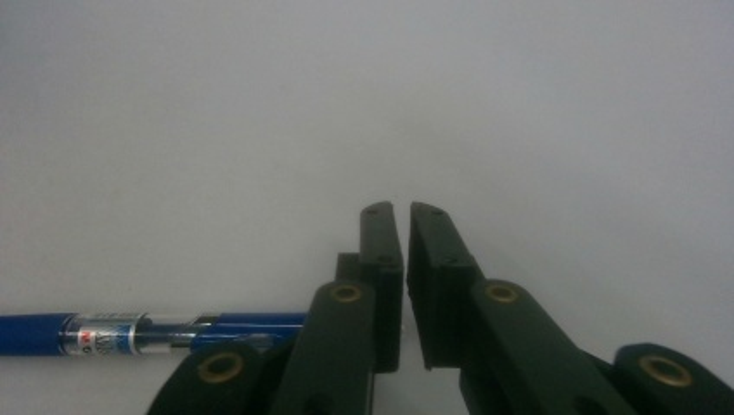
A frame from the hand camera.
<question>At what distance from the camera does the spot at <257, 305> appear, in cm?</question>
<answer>Approximately 12.3 cm</answer>
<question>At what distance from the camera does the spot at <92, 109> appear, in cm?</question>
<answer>Approximately 16.0 cm</answer>
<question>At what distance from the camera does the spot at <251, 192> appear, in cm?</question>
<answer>Approximately 14.3 cm</answer>
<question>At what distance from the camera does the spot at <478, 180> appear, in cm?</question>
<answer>Approximately 15.0 cm</answer>
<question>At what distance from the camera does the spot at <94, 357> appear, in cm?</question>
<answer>Approximately 11.4 cm</answer>
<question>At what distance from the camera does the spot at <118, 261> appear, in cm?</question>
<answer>Approximately 12.8 cm</answer>
